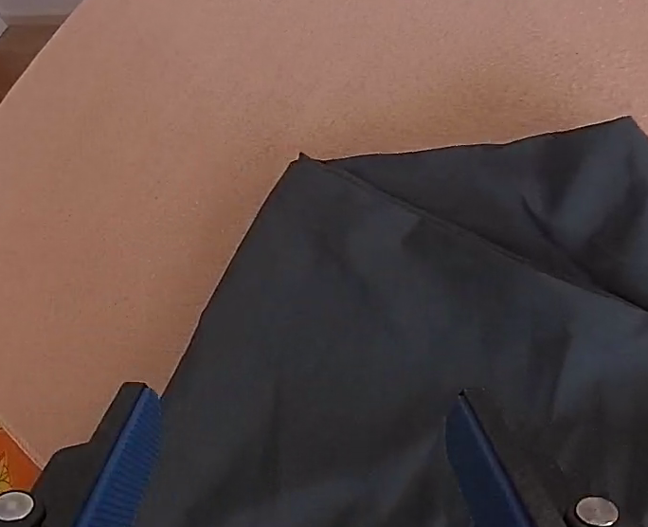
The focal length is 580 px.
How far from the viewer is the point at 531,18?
0.944 feet

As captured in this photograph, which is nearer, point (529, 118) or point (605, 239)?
point (605, 239)

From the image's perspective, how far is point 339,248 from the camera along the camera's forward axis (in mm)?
252

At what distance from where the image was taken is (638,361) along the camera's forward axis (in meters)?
0.18

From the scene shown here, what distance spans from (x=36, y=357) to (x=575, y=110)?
325 millimetres

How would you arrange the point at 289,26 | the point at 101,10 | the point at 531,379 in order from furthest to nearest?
the point at 101,10, the point at 289,26, the point at 531,379

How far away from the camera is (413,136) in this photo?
283 millimetres

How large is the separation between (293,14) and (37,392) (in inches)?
11.29

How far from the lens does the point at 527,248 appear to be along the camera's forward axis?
0.712 feet

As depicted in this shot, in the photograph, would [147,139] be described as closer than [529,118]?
No

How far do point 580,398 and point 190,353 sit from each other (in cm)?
16.6

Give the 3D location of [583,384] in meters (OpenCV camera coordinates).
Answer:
(0.091, 0.043, 0.190)

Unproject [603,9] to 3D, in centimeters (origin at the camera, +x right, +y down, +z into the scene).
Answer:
(15.4, -13.6, 27.3)

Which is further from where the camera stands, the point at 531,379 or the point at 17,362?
the point at 17,362

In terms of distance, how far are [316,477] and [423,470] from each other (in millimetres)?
41

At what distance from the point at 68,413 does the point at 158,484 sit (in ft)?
0.27

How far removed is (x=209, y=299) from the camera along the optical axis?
10.60 inches

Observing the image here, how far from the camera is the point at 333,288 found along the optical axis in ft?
0.81

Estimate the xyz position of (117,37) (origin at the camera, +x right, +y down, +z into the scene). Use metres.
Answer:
(-0.174, -0.190, 0.448)

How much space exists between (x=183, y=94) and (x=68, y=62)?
177 millimetres

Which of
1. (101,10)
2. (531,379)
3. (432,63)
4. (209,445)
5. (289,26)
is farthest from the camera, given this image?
(101,10)

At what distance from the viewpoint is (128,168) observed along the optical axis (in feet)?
1.17

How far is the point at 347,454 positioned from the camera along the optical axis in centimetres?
21.2
